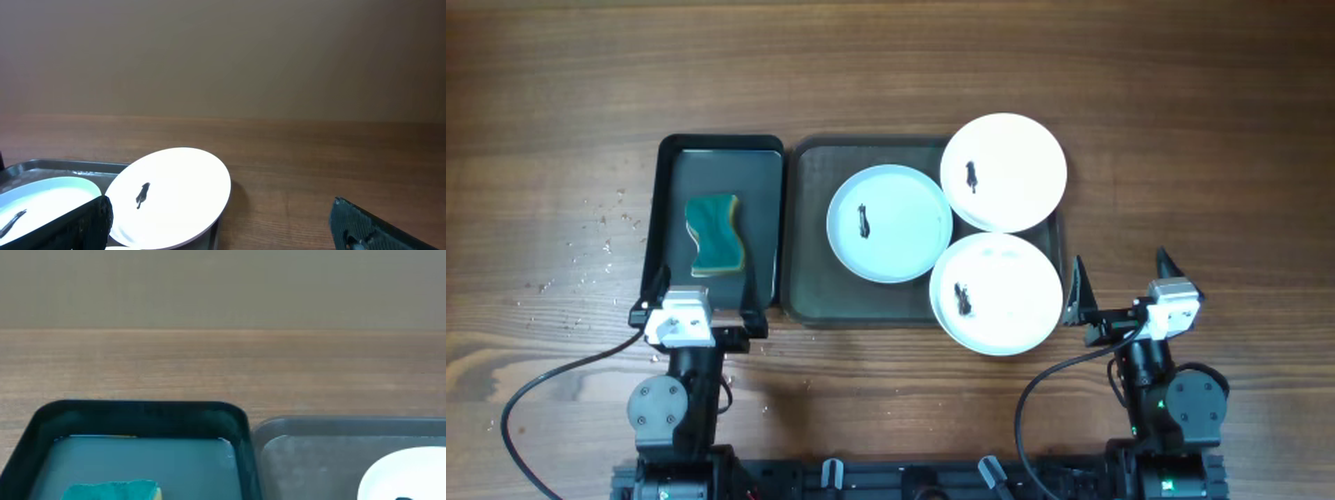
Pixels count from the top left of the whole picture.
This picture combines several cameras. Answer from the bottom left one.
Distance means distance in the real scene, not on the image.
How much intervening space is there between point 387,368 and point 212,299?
0.843 feet

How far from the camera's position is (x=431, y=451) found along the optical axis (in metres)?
0.354

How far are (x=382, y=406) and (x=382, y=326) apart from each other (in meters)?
0.233

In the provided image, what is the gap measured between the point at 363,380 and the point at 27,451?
0.385 meters

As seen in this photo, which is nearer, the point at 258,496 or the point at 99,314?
the point at 258,496

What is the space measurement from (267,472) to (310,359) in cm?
23.7

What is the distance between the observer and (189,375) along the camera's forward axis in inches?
19.60

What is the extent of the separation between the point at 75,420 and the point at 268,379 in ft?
0.772

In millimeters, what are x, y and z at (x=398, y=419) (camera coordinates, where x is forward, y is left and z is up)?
(413, -171, -44)

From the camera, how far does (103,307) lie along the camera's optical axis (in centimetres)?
59.4

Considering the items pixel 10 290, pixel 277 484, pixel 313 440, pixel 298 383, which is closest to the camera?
pixel 277 484

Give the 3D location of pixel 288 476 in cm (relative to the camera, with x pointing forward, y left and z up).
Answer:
(35.2, -5.5, -8.7)

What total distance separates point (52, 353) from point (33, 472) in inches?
9.81

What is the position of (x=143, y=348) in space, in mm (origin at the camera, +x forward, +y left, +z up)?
(553, 110, 37)

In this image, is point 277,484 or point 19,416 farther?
point 19,416

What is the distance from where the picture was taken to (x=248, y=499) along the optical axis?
313 millimetres

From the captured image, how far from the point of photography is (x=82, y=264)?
561mm

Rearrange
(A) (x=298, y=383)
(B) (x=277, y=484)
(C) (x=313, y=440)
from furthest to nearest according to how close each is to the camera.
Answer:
(A) (x=298, y=383) > (C) (x=313, y=440) > (B) (x=277, y=484)

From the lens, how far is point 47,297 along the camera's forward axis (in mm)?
578

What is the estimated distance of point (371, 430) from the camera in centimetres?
40.8

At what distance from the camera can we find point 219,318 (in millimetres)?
621

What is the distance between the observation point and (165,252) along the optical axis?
22.20 inches
